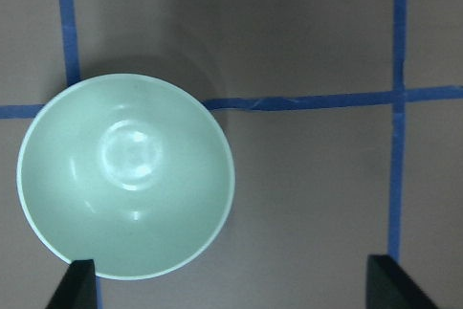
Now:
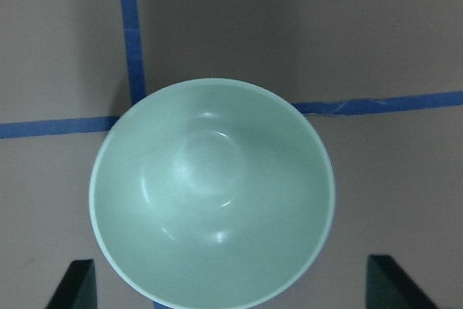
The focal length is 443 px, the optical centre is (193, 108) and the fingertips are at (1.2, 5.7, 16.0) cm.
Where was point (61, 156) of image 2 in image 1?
[4, 138]
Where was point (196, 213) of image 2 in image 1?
[120, 193]
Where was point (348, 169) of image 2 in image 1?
[261, 159]
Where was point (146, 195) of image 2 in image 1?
[75, 175]
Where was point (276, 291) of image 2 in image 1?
[184, 261]
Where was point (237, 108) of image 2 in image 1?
[156, 102]
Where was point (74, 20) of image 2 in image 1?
[15, 17]
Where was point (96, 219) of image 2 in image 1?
[23, 193]
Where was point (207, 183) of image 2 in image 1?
[131, 167]
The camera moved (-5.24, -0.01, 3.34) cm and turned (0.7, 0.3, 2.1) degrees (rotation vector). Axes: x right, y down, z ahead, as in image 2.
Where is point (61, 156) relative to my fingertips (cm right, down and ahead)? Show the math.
Match in image 1: (4, 138)
Lens distortion: small
Corrected for the turn = (4, 138) rotated by (-0.7, -0.3, -2.1) degrees = (2, 150)
Disparity in x = 2 - 61 = -59 px
Pixels from centre = 2 - 193 = -191 px
Depth = (focal length * move right - pixels from centre * move ahead) / disparity = (443 * (-5.24) - (-191) * 3.34) / (-59) = (-2321.32 - (-637.94)) / (-59) = -1683.38 / (-59) = 28.5 cm
Right of the camera = (x - centre x) * depth / focal length = (61 - 193) * 28.5 / 443 = -8.5 cm
Down from the camera = (y - centre y) * depth / focal length = (156 - 108) * 28.5 / 443 = 3.1 cm
From the fingertips = (right, down, depth) - fingertips = (-8.5, 3.1, 28.5) - (1.2, 5.7, 16.0) = (-9.7, -2.6, 12.5) cm
Would closing now pinch that exact spot? no
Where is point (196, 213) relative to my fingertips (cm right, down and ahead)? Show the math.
Match in image 1: (120, 193)
Lens distortion: small
Corrected for the turn = (120, 193) rotated by (-0.7, -0.3, -2.1) degrees = (121, 201)
Disparity in x = 121 - 196 = -75 px
Pixels from centre = 121 - 193 = -72 px
Depth = (focal length * move right - pixels from centre * move ahead) / disparity = (443 * (-5.24) - (-72) * 3.34) / (-75) = (-2321.32 - (-240.48)) / (-75) = -2080.84 / (-75) = 27.7 cm
Right of the camera = (x - centre x) * depth / focal length = (196 - 193) * 27.7 / 443 = 0.2 cm
Down from the camera = (y - centre y) * depth / focal length = (213 - 108) * 27.7 / 443 = 6.6 cm
From the fingertips = (right, down, depth) - fingertips = (0.2, 6.6, 27.7) - (1.2, 5.7, 16.0) = (-1.0, 0.9, 11.7) cm
Would closing now pinch that exact spot? no
